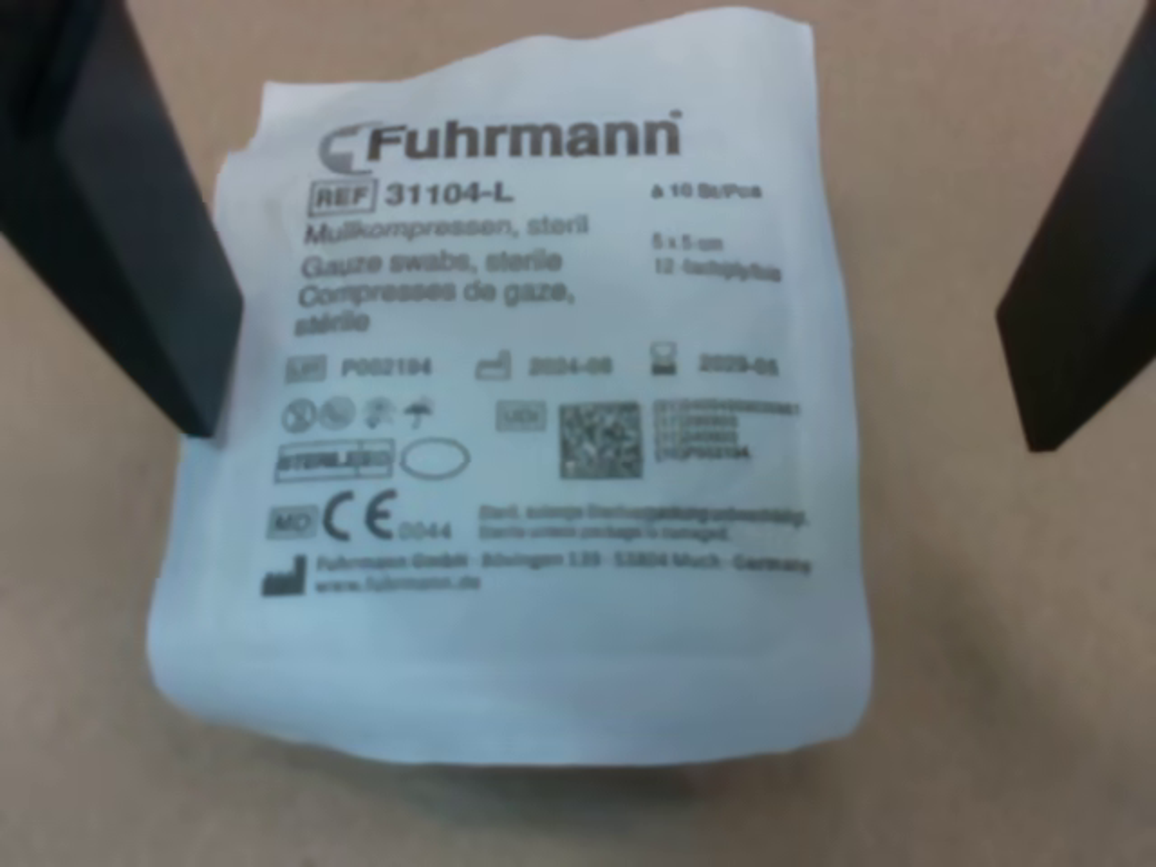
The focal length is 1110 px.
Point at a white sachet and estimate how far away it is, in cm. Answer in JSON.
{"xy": [515, 387], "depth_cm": 11.7}
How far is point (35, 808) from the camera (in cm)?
12.6
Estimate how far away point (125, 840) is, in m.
0.12
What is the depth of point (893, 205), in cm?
16.3
